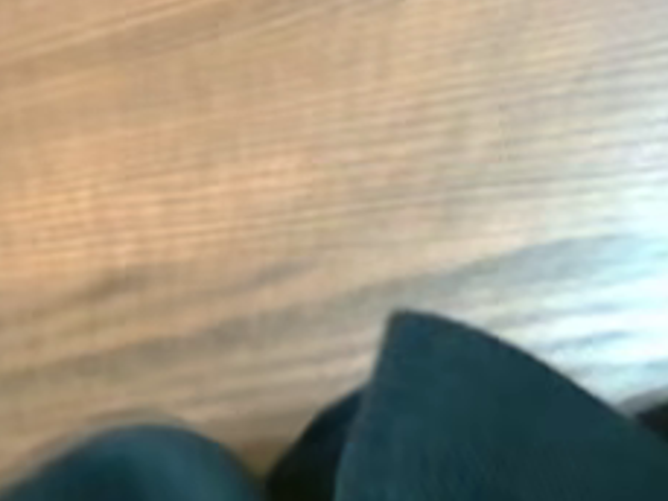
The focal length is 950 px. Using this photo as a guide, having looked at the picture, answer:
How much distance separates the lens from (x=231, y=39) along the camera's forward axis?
0.336m

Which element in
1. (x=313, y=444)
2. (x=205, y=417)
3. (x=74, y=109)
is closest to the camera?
(x=313, y=444)

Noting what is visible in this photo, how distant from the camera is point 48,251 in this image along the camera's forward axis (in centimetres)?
36.2

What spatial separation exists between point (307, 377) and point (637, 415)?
0.102 m

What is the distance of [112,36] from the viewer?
363 mm

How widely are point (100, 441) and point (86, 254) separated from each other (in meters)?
0.071

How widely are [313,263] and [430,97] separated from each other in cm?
6.4

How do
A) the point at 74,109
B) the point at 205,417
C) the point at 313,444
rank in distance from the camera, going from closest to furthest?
the point at 313,444 → the point at 205,417 → the point at 74,109

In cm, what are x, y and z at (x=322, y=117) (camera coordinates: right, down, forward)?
(-0.4, -4.3, 31.3)

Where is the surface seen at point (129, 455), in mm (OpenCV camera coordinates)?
(-70, 70, 318)

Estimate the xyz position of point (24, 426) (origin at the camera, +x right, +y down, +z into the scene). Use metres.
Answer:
(-0.118, 0.068, 0.354)

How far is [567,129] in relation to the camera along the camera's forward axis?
0.899 feet

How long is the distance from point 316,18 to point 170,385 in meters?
0.134

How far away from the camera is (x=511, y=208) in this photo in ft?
0.911

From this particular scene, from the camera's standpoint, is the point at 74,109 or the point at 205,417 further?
the point at 74,109

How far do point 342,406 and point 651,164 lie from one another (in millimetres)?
114

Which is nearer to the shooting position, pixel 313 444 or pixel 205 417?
pixel 313 444

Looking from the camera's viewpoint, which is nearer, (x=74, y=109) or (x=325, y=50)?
(x=325, y=50)

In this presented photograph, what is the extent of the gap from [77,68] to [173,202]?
0.076m

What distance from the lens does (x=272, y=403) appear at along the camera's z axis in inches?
12.00

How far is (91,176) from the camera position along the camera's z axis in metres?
0.357

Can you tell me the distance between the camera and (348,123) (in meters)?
0.308

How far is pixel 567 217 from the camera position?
0.885 ft
